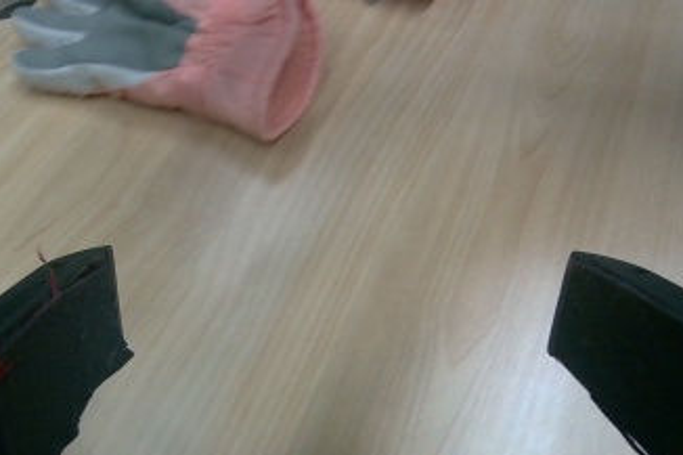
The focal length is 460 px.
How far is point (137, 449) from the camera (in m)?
0.193
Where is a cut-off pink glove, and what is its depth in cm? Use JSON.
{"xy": [237, 57], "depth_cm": 23.5}
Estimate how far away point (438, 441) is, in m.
0.187
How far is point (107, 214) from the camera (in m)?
0.250
